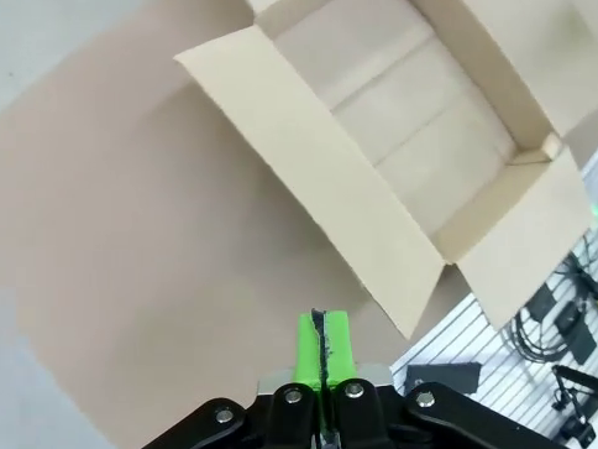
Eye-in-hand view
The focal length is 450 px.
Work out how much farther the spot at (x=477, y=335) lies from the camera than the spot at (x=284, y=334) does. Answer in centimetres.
20.9 cm
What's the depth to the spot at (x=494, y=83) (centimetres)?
57.3 cm
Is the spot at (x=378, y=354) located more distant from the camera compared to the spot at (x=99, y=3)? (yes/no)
no
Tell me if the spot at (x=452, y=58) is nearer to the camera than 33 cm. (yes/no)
no
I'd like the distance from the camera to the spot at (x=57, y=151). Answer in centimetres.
50.7 cm
